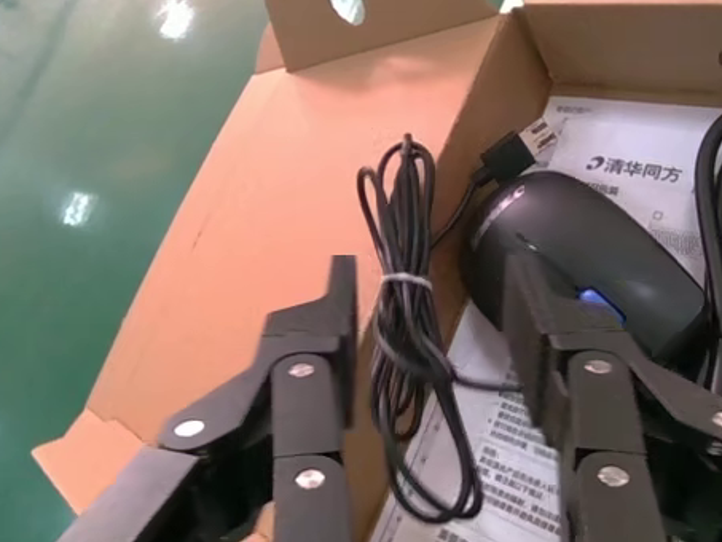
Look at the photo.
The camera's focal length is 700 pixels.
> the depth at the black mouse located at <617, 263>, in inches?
9.3
